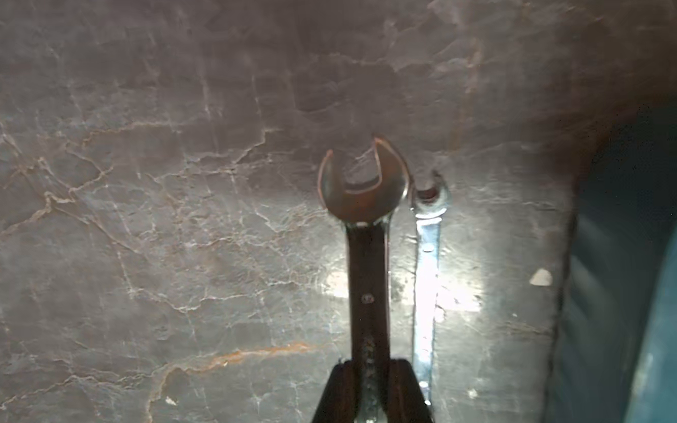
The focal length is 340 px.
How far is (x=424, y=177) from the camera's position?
14.1 centimetres

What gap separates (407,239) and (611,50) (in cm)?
10.5

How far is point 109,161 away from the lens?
0.528 ft

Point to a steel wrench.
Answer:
(364, 192)

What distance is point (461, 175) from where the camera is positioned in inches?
5.44

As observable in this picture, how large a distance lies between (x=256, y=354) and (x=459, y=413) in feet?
0.340

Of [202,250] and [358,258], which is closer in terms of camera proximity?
[358,258]

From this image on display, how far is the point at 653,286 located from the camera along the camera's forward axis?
79 mm

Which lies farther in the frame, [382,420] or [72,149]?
[72,149]

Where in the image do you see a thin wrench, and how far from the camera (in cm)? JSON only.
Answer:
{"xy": [427, 277], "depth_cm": 15.2}

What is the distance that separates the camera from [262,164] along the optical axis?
0.493 ft

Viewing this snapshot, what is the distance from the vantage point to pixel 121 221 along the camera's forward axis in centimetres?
16.9

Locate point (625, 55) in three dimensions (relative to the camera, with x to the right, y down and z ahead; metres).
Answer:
(0.108, -0.055, 0.115)

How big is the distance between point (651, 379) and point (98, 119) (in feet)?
0.690

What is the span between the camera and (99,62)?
14.8cm

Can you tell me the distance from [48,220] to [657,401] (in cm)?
23.8

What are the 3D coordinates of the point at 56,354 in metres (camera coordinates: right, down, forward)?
(-0.143, 0.067, 0.198)

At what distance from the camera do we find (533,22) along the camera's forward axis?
0.117 m

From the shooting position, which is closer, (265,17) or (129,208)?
(265,17)
